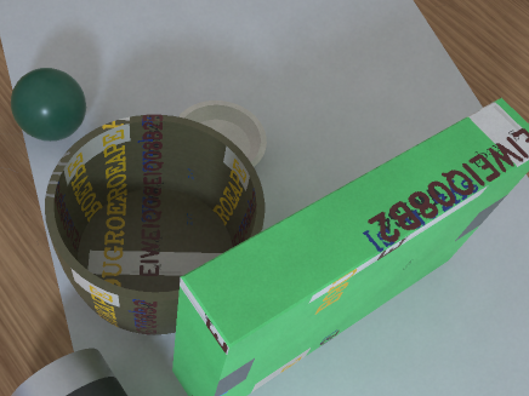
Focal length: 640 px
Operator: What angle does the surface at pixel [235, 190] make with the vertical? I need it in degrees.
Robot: 4
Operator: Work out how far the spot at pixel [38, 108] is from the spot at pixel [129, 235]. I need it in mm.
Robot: 81
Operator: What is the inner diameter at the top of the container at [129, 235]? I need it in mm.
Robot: 90
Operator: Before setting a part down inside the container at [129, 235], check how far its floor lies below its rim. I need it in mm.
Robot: 53
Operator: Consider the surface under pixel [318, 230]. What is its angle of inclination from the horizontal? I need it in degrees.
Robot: 0
